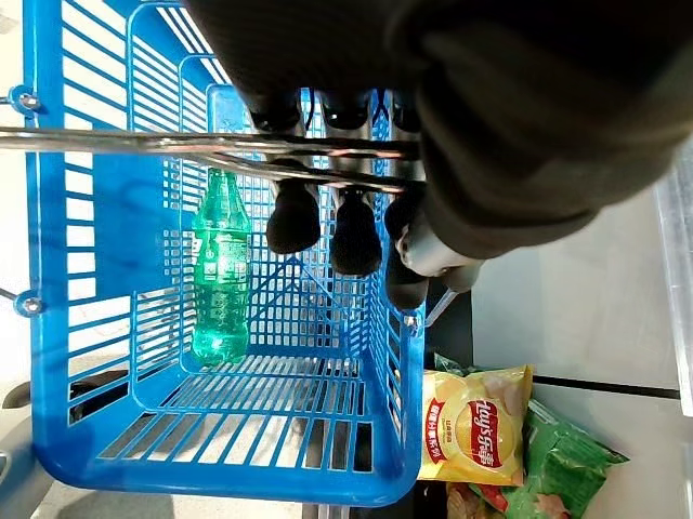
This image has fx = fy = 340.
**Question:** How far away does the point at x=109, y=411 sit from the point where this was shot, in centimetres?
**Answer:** approx. 25.6 centimetres

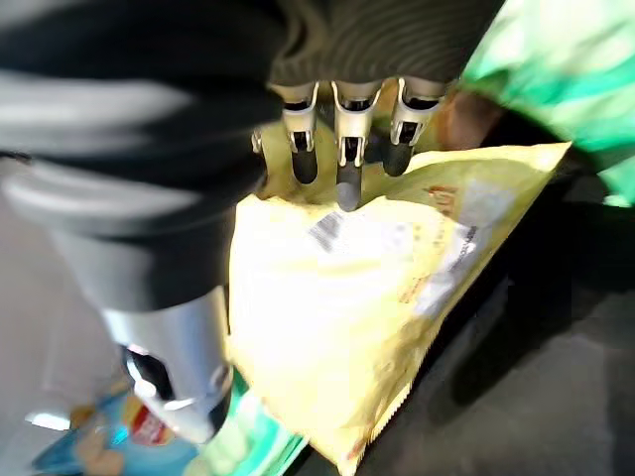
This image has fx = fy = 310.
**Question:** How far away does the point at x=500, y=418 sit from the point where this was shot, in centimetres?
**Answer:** approx. 16.9 centimetres

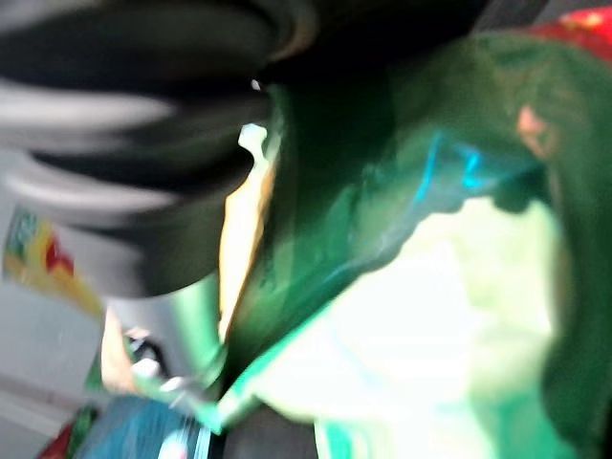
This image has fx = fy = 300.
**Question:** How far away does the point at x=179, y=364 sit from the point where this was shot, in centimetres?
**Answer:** approx. 8.8 centimetres

